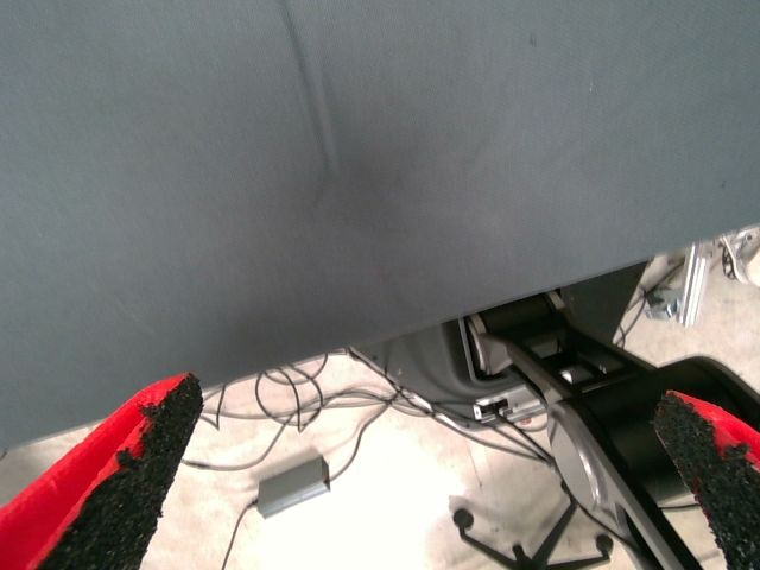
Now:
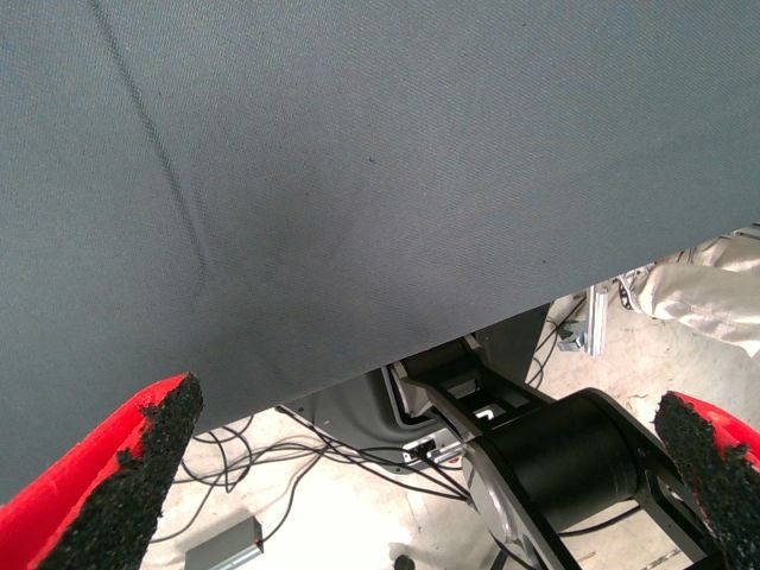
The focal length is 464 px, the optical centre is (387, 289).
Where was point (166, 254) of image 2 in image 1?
[288, 150]
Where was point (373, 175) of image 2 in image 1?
[532, 60]
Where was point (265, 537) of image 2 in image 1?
[332, 476]
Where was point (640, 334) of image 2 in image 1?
[742, 307]
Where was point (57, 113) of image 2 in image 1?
out of view
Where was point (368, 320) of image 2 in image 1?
[505, 243]
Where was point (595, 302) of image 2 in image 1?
[694, 267]
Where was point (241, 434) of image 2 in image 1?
[314, 378]
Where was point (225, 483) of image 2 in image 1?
[297, 423]
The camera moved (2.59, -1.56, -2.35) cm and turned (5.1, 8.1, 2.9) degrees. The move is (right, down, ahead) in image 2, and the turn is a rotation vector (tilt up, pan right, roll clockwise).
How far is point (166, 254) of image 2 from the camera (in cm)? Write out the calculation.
Same point in image 1: (288, 150)
Lens distortion: small
Corrected for the turn = (288, 150) rotated by (-5.1, -8.1, -2.9) degrees = (214, 196)
Parallax in y = 196 − 254 = -58 px
Pixels from centre = 196 − 289 = -93 px
Depth = (focal length × move down − pixels from centre × move ahead) / parallax = (464 × (-1.56) − (-93) × (-2.35)) / (-58) = (-723.84 − 218.55) / (-58) = -942.39 / (-58) = 16.2 cm
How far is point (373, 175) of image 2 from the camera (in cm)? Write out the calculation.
Same point in image 1: (532, 60)
Lens distortion: small
Corrected for the turn = (532, 60) rotated by (-5.1, -8.1, -2.9) degrees = (449, 111)
Parallax in x = 449 − 373 = 76 px
Pixels from centre = 449 − 387 = 62 px
Depth = (focal length × move right − pixels from centre × move ahead) / parallax = (464 × 2.59 − 62 × (-2.35)) / 76 = (1201.76 − (-145.7)) / 76 = 1347.46 / 76 = 17.7 cm
